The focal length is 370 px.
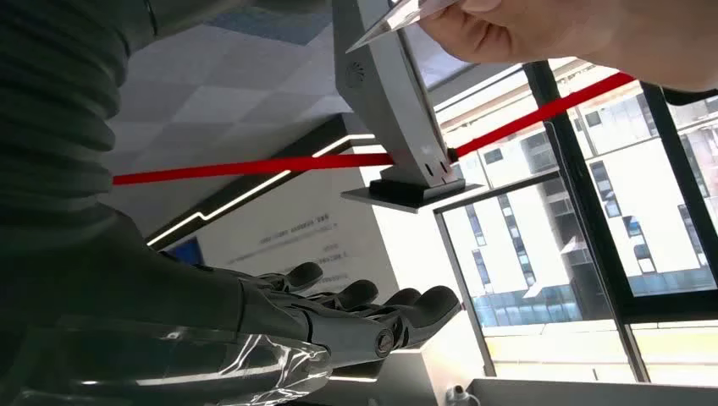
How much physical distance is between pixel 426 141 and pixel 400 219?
202.2 centimetres

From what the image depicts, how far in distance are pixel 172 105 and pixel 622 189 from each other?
3.31m

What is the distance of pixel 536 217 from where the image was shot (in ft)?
10.87

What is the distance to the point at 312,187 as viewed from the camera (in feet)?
10.82

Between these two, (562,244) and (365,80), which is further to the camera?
(562,244)

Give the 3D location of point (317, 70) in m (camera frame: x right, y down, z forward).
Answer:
(-0.244, -0.818, 2.168)

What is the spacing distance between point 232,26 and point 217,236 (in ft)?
9.64

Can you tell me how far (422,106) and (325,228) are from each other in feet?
6.65

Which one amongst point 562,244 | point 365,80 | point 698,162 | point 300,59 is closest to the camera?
point 365,80

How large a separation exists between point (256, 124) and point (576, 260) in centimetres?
291.8

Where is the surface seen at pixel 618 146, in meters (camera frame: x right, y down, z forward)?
(2.107, -0.494, 2.921)

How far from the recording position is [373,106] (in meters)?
1.22

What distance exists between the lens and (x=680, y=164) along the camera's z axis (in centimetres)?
265.2

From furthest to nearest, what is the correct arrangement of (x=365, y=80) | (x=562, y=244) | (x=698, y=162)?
(x=562, y=244)
(x=698, y=162)
(x=365, y=80)

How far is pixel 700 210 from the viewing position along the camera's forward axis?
2606mm

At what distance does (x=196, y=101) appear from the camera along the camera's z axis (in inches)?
82.86

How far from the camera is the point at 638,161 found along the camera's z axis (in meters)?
2.83

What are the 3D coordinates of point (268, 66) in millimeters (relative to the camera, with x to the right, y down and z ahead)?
(-483, -767, 1968)

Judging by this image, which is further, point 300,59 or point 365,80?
point 300,59

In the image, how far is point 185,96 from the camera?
79.14 inches

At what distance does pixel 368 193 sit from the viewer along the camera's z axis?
1.23 m

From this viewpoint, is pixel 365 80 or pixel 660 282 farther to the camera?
pixel 660 282

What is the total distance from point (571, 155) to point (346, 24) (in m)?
2.53
